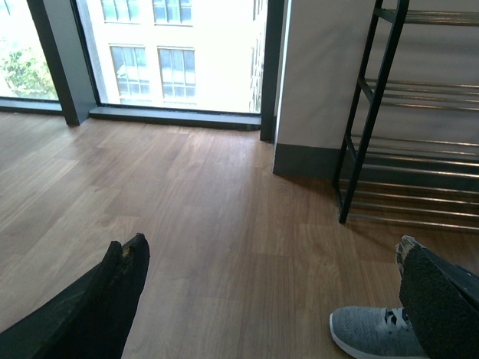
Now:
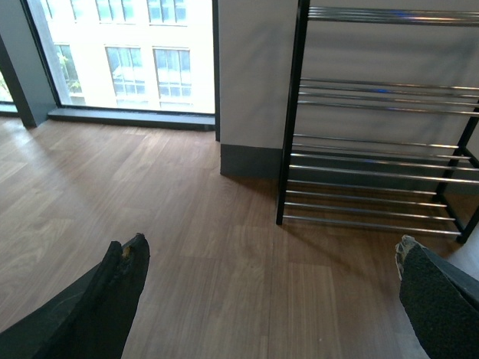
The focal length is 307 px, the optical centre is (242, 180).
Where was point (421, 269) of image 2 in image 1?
on the gripper
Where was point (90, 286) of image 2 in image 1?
on the gripper
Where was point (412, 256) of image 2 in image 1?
on the gripper
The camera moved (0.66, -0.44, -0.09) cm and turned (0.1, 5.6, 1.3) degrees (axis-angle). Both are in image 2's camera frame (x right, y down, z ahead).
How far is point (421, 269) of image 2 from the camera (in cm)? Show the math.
Match in image 1: it moves with the camera, so can't triangulate
Depth ~ 8.4 cm
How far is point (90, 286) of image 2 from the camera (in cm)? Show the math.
Match in image 1: it moves with the camera, so can't triangulate
Depth ~ 7.2 cm
